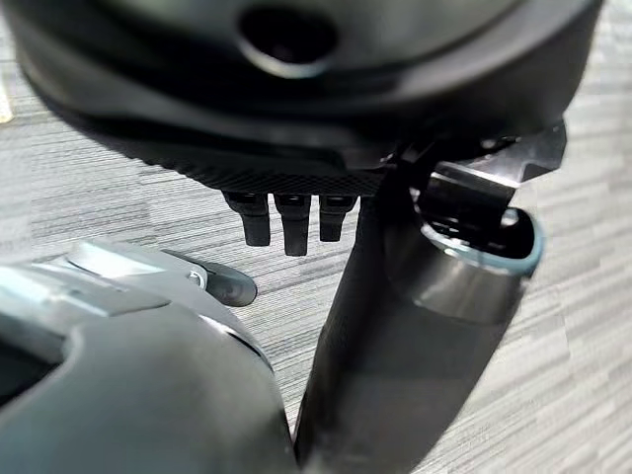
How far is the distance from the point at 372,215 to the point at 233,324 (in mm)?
138

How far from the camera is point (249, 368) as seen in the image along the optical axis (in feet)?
0.449

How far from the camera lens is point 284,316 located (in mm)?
577

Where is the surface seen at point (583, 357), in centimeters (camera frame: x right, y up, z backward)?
(70.4, -30.4, -83.0)

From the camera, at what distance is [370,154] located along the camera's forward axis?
6.1 centimetres

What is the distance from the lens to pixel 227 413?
0.109 metres

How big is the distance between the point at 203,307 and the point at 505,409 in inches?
33.58

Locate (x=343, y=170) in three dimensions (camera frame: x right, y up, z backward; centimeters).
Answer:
(0.3, 1.8, -6.9)

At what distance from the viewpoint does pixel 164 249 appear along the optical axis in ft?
1.700

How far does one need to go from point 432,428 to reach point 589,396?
1115 millimetres

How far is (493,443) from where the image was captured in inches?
29.54

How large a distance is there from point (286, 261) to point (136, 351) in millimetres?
473

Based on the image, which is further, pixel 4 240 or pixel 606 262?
pixel 606 262

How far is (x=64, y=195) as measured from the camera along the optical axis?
479 mm

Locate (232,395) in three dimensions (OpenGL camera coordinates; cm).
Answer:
(-3.8, -5.7, -11.7)

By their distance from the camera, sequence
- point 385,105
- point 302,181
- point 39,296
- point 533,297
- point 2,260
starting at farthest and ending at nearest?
point 533,297, point 2,260, point 39,296, point 302,181, point 385,105

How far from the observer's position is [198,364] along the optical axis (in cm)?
11.4

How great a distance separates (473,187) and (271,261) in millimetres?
524

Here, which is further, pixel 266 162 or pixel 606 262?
pixel 606 262

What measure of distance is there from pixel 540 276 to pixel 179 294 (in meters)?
0.862

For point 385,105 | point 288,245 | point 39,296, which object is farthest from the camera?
point 288,245

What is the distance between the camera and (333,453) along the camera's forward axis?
9.6 cm

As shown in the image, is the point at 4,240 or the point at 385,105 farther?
the point at 4,240
